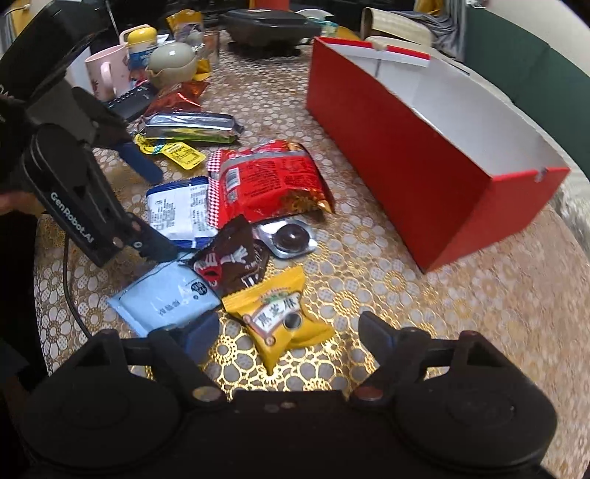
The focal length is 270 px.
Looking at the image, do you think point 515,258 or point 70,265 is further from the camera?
point 515,258

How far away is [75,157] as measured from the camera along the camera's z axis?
11.5cm

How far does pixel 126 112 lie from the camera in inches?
12.18

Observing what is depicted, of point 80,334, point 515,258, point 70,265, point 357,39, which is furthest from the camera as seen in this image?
point 357,39

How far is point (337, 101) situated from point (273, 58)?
0.37 m

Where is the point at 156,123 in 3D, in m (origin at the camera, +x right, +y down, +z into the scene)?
(-0.148, -0.141, 0.255)

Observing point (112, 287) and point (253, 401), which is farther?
point (112, 287)

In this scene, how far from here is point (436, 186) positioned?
166mm

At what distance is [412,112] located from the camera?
15.9cm

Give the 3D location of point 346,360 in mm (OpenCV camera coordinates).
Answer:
(37, 72, 168)

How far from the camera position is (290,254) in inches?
8.08

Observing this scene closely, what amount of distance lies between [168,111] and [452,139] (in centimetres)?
39.6

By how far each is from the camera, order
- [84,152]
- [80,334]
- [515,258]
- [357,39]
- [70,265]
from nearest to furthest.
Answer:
[84,152] → [80,334] → [70,265] → [515,258] → [357,39]

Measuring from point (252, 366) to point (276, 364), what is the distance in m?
0.02

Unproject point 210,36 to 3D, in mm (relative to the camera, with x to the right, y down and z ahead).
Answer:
(-145, -395, 375)

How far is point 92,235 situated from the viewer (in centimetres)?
11.6

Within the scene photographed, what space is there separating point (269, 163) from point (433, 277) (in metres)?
0.17

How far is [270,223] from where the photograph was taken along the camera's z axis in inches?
8.66

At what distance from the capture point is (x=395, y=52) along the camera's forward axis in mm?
295

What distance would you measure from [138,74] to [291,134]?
36.0 cm

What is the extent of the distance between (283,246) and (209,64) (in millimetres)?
424

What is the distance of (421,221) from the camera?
19.4 cm

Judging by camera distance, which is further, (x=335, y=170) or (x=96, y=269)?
(x=335, y=170)
